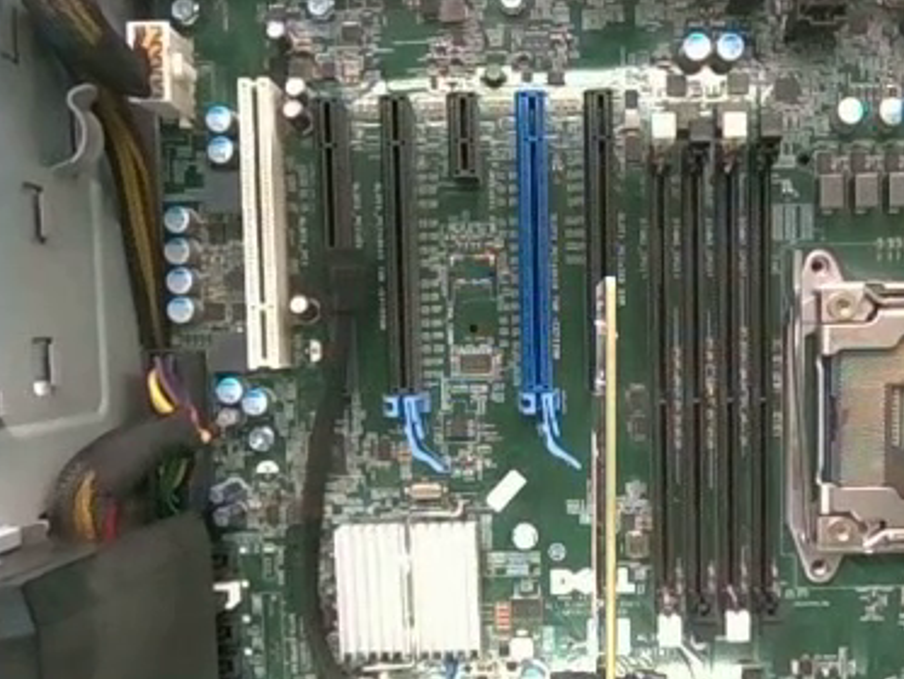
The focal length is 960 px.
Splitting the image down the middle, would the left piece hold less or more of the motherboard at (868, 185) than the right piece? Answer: less
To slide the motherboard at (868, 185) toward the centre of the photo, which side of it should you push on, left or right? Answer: right
